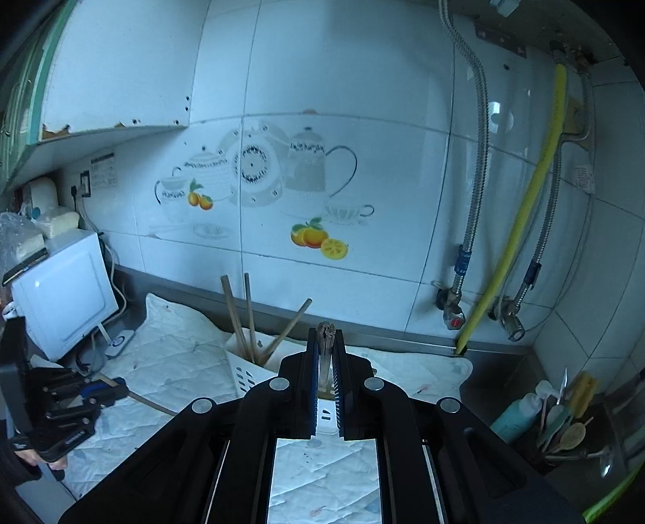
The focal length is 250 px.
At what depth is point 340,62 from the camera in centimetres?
27.2

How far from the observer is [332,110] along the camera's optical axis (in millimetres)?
312

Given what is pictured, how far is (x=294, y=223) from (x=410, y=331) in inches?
11.60

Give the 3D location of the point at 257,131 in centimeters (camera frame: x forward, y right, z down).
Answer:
(34.7, -10.4, -23.2)

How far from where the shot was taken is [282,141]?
34.8 cm

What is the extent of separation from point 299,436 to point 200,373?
46.7cm

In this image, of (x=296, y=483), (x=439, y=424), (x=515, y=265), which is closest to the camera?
(x=439, y=424)

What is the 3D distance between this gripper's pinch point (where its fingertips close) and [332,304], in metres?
0.331

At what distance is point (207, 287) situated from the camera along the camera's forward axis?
1.688 feet

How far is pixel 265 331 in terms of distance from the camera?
19.35 inches

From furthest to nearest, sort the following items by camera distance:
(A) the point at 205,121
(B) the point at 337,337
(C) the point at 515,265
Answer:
1. (A) the point at 205,121
2. (C) the point at 515,265
3. (B) the point at 337,337

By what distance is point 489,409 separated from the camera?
38.8cm

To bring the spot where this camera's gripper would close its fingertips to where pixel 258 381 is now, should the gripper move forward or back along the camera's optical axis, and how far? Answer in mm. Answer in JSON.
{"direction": "forward", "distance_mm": 203}

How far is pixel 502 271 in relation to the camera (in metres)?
0.319

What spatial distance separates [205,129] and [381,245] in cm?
37.4

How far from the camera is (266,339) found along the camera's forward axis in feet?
1.240

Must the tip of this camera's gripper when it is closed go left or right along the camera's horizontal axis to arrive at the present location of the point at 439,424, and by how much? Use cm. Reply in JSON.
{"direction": "right", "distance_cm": 3.5}

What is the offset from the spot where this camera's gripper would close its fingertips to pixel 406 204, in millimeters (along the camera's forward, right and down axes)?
(223, 127, -141)

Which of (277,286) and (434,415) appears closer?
(434,415)

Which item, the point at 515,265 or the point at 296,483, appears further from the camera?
the point at 515,265

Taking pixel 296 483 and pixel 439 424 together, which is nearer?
pixel 439 424

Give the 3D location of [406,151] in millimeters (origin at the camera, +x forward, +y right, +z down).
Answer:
(317, 124, -179)

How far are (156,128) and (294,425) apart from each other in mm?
473

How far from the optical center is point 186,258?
0.494 m

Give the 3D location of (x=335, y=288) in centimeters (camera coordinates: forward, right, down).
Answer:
(44.3, 2.5, 2.6)

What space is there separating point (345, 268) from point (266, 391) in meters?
0.356

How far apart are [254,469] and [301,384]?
0.131ft
